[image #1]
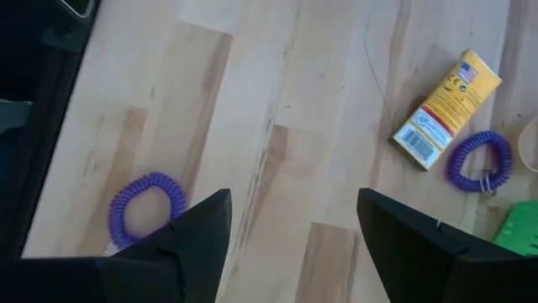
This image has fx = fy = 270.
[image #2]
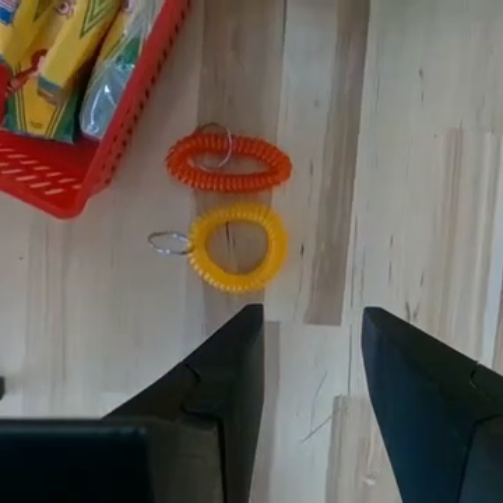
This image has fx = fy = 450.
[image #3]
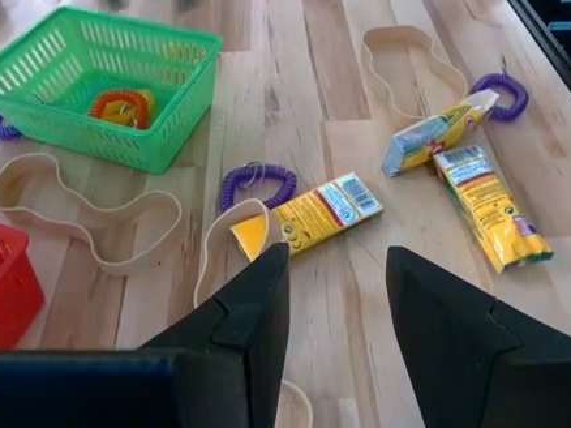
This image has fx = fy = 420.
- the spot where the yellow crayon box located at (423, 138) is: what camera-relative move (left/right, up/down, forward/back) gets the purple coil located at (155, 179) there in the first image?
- Right: 190 mm, up: 29 mm and forward: 20 mm.
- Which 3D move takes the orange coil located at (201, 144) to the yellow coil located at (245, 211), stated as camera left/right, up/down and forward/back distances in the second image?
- Right: 22 mm, down: 34 mm and forward: 8 mm.
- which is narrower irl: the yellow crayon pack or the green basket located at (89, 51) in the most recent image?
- The yellow crayon pack.
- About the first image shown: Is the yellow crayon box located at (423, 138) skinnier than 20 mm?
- No.
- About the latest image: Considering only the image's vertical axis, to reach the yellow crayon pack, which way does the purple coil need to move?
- Down.
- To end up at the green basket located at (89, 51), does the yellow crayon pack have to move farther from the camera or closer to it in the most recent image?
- Farther.
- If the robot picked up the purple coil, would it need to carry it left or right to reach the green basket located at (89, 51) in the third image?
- Left.
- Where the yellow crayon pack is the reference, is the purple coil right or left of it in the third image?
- Left.
